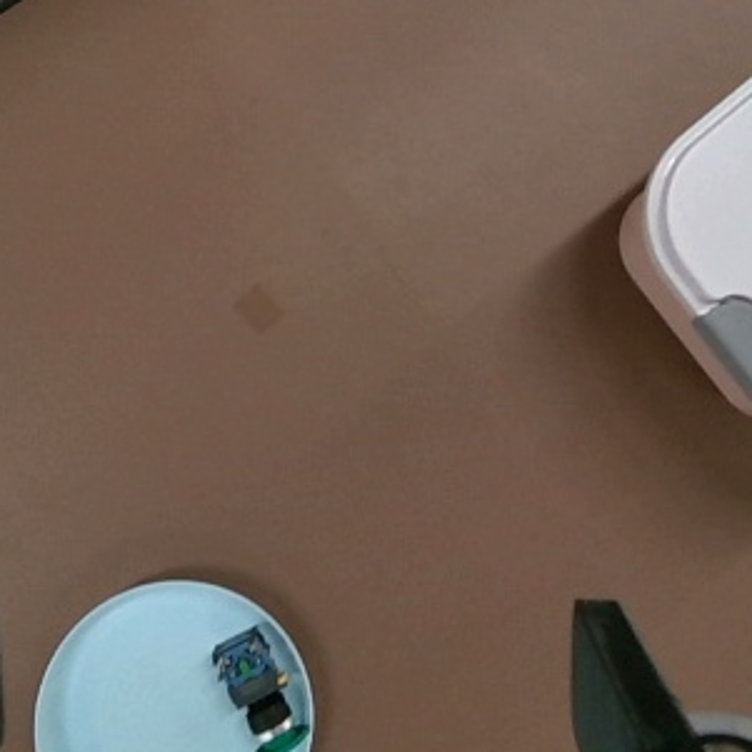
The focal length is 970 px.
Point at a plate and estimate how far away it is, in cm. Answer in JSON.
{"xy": [141, 743], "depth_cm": 65.4}
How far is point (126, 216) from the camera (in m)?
0.690
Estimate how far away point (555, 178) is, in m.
0.708
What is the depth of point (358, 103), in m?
0.706
